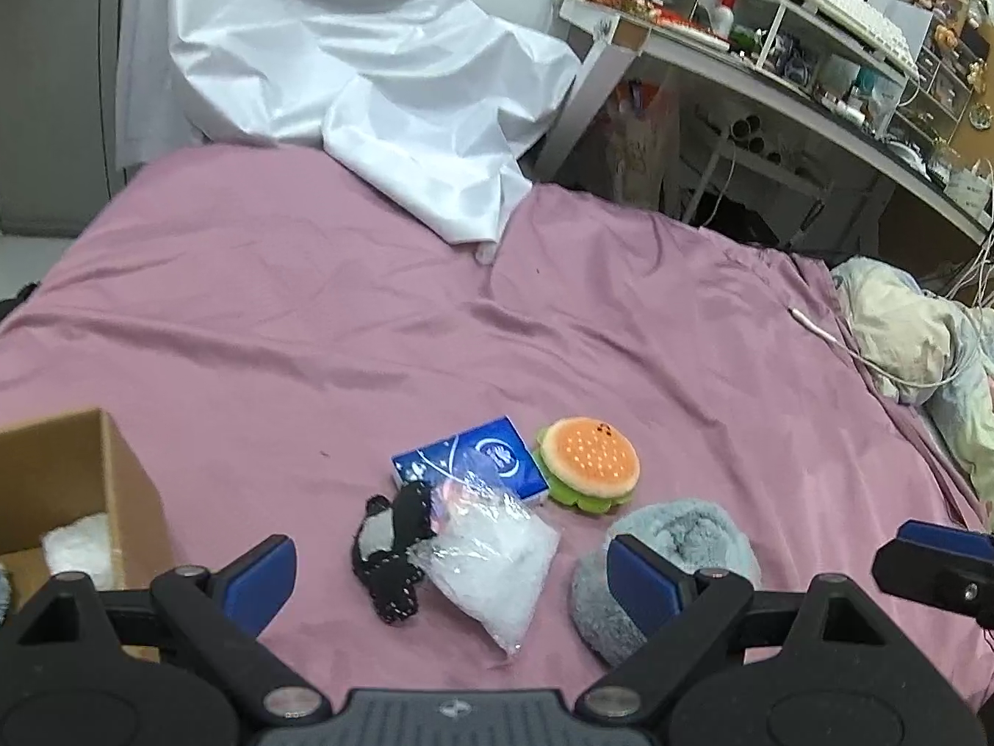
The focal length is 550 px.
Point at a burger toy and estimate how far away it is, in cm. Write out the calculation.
Location: (588, 463)
Edge pixels: (538, 448), (638, 480)
Apparent span = sqrt((638 - 538)^2 + (480 - 448)^2) = 105 px
True span ≈ 6.2 cm
Distance from the camera = focal length * true span / apparent span = 550 * 6.2 / 105 = 32.5 cm
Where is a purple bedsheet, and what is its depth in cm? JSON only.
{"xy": [273, 333], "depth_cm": 37.2}
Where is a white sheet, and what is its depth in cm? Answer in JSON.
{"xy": [294, 34], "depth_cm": 61.2}
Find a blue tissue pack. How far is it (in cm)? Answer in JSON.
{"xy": [497, 439], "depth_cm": 31.2}
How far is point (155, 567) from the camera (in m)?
0.200
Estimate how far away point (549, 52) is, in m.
0.636
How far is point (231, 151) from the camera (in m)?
0.549
